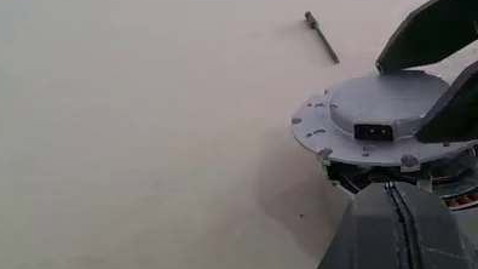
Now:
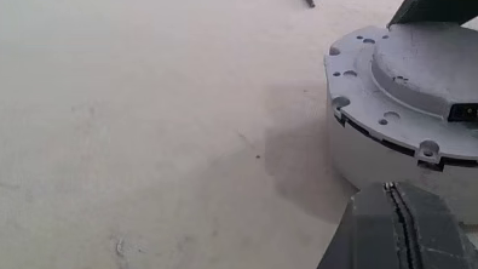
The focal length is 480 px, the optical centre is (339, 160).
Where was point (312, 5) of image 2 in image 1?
[337, 61]
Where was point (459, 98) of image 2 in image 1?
moved
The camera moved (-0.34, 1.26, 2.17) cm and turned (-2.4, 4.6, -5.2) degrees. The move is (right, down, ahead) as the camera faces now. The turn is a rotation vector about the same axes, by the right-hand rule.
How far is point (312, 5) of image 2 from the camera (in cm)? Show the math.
Match in image 1: (337, 61)
Lens distortion: small
Without the rotation = (337, 61) rotated by (2.4, -4.6, 5.2) degrees = (308, 38)
Disparity in y = 38 - 5 = 33 px
Pixels from centre = 38 - 160 = -122 px
Depth = (focal length × move down - pixels from centre × move ahead) / disparity = (480 × 1.26 - (-122) × 2.17) / 33 = (604.8 - (-264.74)) / 33 = 869.54 / 33 = 26.3 cm
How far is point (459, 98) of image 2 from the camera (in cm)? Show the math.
Match in image 1: it moved, so can't triangulate
Depth by eye ≈ 13.6 cm
